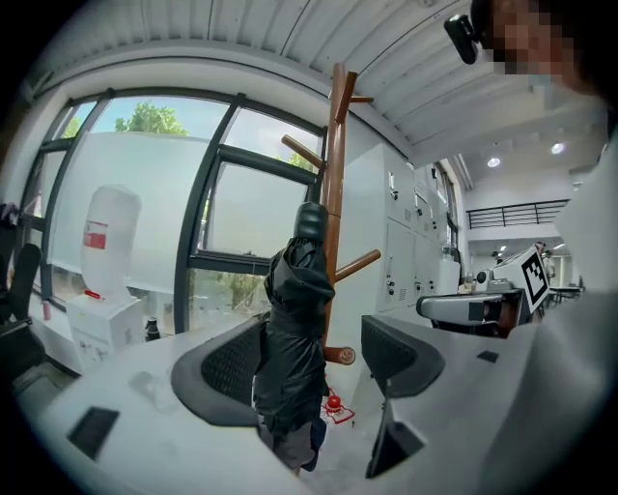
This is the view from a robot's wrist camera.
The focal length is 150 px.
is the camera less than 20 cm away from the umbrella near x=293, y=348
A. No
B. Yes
B
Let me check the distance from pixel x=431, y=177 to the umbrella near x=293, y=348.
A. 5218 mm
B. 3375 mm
B
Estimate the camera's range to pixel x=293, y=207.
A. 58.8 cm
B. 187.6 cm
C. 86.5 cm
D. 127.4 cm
D
